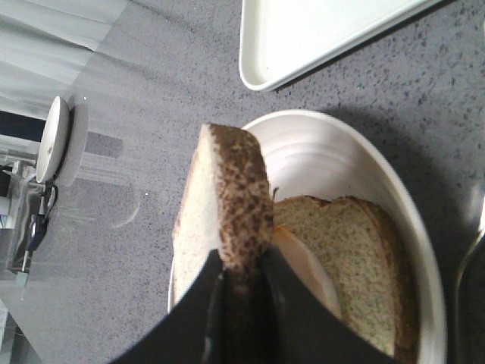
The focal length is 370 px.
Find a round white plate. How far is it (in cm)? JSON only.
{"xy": [317, 157], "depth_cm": 20.5}
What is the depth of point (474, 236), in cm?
14.2
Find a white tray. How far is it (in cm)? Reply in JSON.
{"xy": [289, 36], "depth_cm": 26.0}
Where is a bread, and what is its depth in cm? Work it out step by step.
Position in the image: (351, 235)
Edges: (317, 199), (416, 342)
Size in pixels = sqrt((416 - 317)^2 + (342 - 199)^2) = 174 px
True size ≈ 7.1 cm
Distance = focal length * true size / size in pixels = 370 * 7.1 / 174 = 15.1 cm
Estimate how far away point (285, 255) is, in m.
0.170
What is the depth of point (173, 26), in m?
0.455
